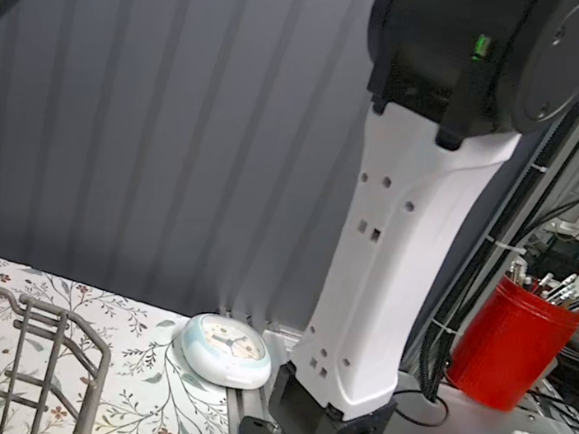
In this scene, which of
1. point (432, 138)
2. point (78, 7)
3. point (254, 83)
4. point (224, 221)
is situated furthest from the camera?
point (224, 221)

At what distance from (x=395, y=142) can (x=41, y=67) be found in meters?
0.440

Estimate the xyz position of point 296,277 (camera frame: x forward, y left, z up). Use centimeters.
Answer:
(75.9, -0.5, -7.8)

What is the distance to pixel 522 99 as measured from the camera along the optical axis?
30.7 centimetres

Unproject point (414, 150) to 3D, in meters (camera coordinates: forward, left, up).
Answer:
(0.339, -0.063, 0.030)

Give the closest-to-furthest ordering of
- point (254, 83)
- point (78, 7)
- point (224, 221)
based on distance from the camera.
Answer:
point (78, 7) < point (254, 83) < point (224, 221)

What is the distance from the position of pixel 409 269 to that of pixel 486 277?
0.456 metres

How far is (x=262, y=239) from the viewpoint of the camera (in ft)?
2.397

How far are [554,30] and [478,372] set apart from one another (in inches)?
23.77

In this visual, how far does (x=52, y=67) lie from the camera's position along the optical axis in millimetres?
611

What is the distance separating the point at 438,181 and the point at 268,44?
36.0 centimetres

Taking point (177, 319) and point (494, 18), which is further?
point (177, 319)

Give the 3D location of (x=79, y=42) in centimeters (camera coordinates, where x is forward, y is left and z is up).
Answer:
(60.9, 23.1, 17.7)

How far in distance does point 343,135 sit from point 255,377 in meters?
0.280

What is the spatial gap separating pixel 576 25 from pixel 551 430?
691 mm

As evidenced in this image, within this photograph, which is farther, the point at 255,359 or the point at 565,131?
the point at 565,131

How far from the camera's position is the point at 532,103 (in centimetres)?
31.6

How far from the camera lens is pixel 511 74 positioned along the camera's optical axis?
0.984 ft

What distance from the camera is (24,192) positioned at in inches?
25.71

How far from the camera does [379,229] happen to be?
14.17 inches

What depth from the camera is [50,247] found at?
0.685 m

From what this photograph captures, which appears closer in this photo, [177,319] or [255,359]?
[255,359]

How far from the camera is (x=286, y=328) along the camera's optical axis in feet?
2.570
